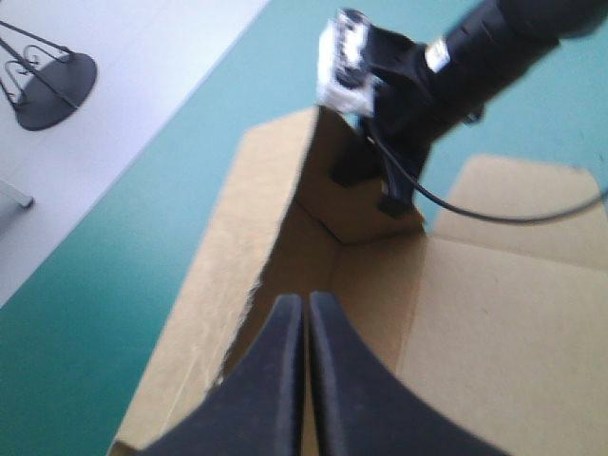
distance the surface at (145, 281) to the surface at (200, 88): 32 centimeters
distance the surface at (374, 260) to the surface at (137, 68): 218 centimeters
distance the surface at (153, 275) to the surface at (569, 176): 50 centimeters
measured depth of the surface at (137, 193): 71 centimeters
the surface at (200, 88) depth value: 76 centimeters
